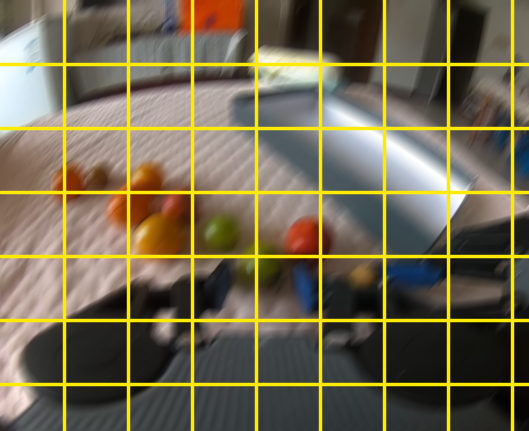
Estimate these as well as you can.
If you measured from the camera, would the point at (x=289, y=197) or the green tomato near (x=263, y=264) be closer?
Should be the green tomato near (x=263, y=264).

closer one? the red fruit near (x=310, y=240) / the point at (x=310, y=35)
The red fruit near (x=310, y=240), it seems.

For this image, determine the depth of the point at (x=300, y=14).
Estimated at 2544 mm.

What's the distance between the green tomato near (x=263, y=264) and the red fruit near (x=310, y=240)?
Roughly 35 mm in a straight line.

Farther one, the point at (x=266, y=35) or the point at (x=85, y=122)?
The point at (x=266, y=35) is further away.

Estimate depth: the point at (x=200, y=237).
Around 191 mm.

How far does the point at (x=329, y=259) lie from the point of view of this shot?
The point at (x=329, y=259) sits about 185 mm away.

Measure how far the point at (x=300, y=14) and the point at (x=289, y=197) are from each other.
approx 3487 mm

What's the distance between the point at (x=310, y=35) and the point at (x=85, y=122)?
That's roughly 3476 mm.

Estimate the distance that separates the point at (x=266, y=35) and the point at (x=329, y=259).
Straight line: 2154 mm.

